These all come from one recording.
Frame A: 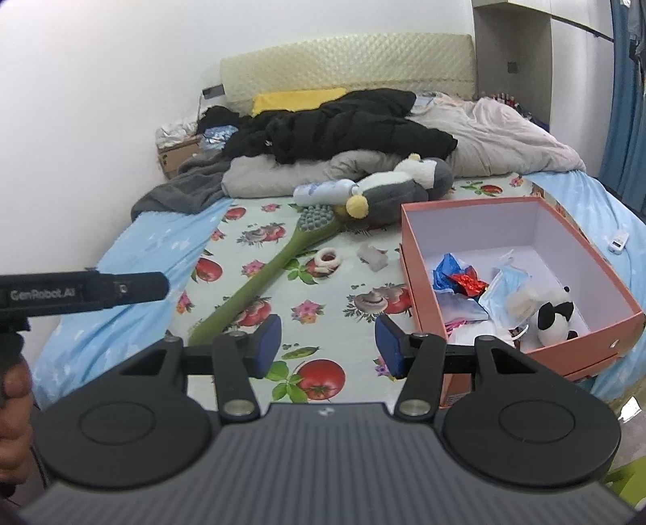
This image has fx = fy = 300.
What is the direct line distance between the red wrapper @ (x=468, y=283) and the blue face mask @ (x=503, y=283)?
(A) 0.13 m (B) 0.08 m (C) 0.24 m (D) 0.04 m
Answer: B
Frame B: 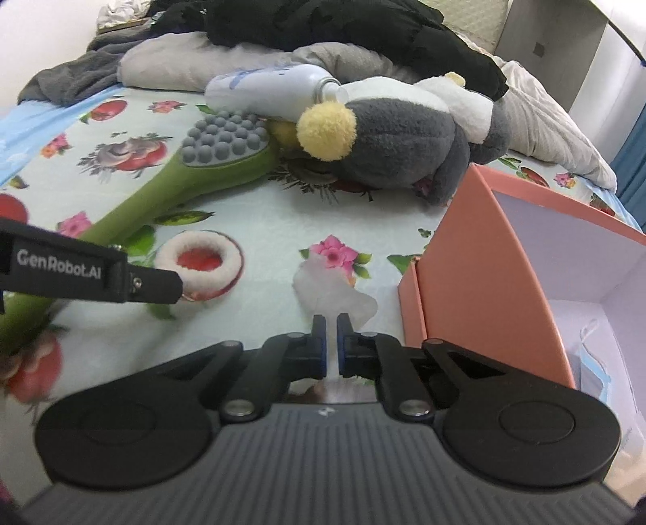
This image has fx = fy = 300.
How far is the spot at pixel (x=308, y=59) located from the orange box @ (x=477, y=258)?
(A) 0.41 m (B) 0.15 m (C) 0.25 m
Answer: A
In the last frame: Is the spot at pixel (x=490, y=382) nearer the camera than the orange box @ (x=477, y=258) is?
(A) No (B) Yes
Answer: B
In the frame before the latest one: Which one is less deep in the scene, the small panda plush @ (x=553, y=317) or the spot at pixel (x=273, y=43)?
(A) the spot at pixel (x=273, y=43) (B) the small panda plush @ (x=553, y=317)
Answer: B
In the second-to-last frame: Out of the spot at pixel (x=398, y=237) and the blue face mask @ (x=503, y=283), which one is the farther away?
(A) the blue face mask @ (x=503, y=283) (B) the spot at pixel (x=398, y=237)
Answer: B
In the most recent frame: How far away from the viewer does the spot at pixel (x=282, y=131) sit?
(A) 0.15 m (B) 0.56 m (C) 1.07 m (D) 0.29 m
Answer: D
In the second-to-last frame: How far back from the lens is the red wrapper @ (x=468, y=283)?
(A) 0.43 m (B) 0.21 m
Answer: A
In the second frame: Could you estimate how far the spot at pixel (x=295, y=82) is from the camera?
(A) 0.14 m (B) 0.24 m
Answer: B
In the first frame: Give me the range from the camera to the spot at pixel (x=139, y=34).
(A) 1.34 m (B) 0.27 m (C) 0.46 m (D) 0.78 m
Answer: A
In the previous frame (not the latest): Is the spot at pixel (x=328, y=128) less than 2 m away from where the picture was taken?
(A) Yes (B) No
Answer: A
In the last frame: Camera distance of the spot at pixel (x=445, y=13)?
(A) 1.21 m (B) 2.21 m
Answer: A
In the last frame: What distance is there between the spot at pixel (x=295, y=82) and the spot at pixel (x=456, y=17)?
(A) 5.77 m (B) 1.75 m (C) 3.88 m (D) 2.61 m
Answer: B
